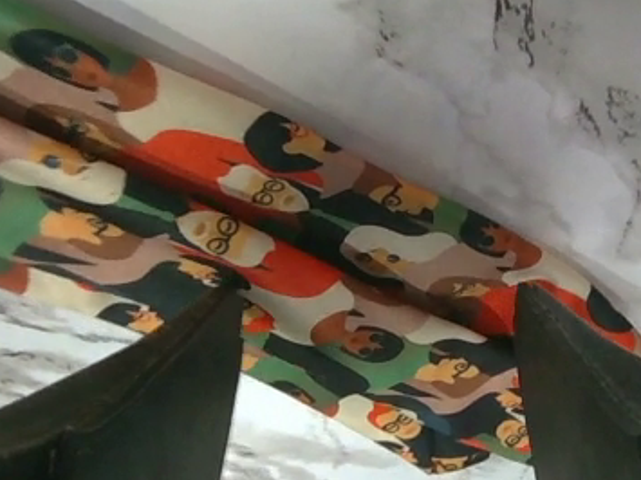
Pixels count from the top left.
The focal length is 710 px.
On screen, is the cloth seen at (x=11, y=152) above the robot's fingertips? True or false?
True
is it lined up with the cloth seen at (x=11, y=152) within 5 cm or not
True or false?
False
